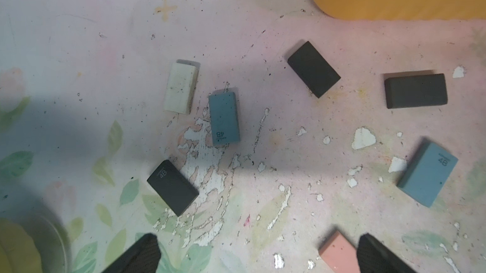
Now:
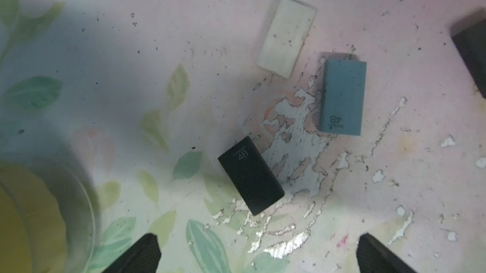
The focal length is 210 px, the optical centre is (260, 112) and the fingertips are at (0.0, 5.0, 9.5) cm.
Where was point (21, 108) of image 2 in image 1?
[4, 179]
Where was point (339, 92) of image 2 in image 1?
[219, 116]
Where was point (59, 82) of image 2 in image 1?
[31, 152]
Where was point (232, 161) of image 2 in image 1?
[156, 180]
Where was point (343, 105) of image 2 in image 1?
[223, 123]
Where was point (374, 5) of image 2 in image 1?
[235, 53]
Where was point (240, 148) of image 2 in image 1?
[160, 169]
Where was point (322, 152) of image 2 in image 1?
[221, 159]
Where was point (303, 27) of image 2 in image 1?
[188, 78]
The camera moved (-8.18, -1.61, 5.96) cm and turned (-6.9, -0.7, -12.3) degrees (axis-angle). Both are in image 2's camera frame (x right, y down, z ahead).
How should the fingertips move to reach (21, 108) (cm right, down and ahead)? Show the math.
Same point in image 1: (4, 179)
Lens distortion: small, but non-square pixels can throw off triangulation
Estimated depth ≈ 16.4 cm
Right of the camera = (x − centre x) × depth / focal length = (21 − 260) × 16.4 / 210 = -18.7 cm
Down from the camera = (y − centre y) × depth / focal length = (108 − 112) × 16.4 / 210 = -0.3 cm
From the fingertips = (right, down, depth) − fingertips = (-18.7, -0.3, 16.4) − (0.0, 5.0, 9.5) = (-18.7, -5.3, 6.9) cm
Between the fingers? no
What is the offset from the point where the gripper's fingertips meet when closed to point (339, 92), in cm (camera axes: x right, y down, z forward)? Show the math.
Same point in image 1: (219, 116)
Lens distortion: small
Without the rotation = (219, 116) rotated by (6.9, 0.7, 12.3) degrees = (224, 82)
Parallax in x = 224 − 339 = -115 px
Pixels from centre = 224 − 260 = -36 px
Depth = (focal length × move right − pixels from centre × move ahead) / parallax = (210 × (-8.18) − (-36) × 5.96) / (-115) = (-1717.8 − (-214.56)) / (-115) = -1503.24 / (-115) = 13.1 cm
Right of the camera = (x − centre x) × depth / focal length = (339 − 260) × 13.1 / 210 = 4.9 cm
Down from the camera = (y − centre y) × depth / focal length = (92 − 112) × 13.1 / 210 = -1.2 cm
From the fingertips = (right, down, depth) − fingertips = (4.9, -1.2, 13.1) − (0.0, 5.0, 9.5) = (4.9, -6.2, 3.6) cm
Between the fingers? no
